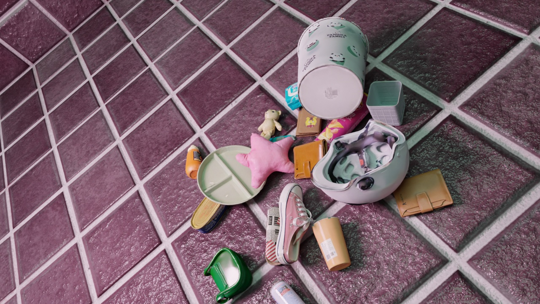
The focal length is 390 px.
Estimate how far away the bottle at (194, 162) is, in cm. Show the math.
Edges: (196, 146), (191, 178)
Real size across the line of sight ≈ 11.9 cm
Size in pixels = √((196 - 191)² + (178 - 146)²) = 32 px
Depth = focal length × real size / size in pixels = 390 × 11.9 / 32 = 145.0 cm
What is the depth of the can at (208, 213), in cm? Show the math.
Edges: (215, 202), (198, 231)
Real size across the line of sight ≈ 10.8 cm
Size in pixels = √((215 - 198)² + (231 - 202)²) = 34 px
Depth = focal length × real size / size in pixels = 390 × 10.8 / 34 = 123.9 cm
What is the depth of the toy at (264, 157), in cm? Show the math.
Edges: (237, 160), (290, 160)
Real size across the line of sight ≈ 16.8 cm
Size in pixels = 290 - 237 = 53 px
Depth = focal length × real size / size in pixels = 390 × 16.8 / 53 = 123.6 cm
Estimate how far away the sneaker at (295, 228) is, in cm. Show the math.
Edges: (296, 183), (290, 264)
Real size across the line of sight ≈ 22.3 cm
Size in pixels = √((296 - 290)² + (264 - 183)²) = 81 px
Depth = focal length × real size / size in pixels = 390 × 22.3 / 81 = 107.4 cm
